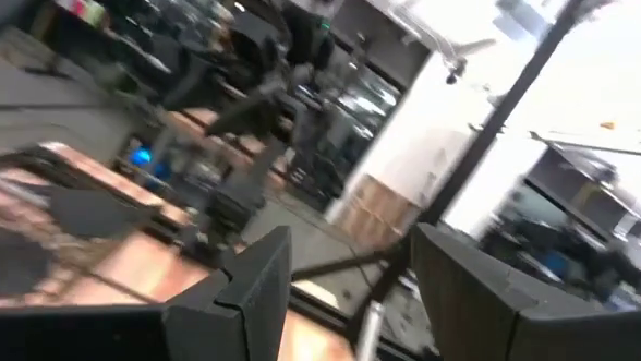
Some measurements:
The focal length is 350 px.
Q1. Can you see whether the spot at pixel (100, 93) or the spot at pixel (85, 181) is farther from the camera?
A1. spot at pixel (100, 93)

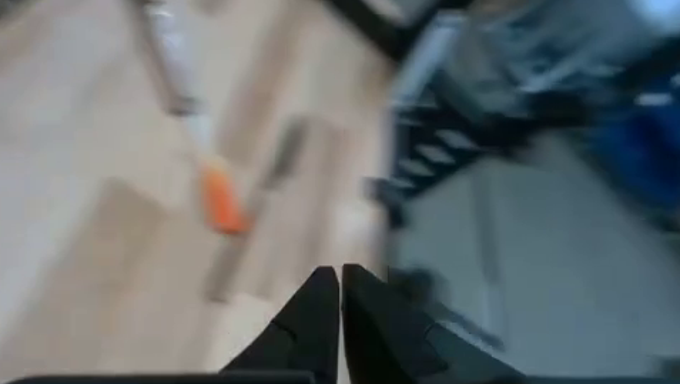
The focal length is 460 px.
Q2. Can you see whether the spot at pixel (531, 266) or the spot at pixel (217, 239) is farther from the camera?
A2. spot at pixel (531, 266)

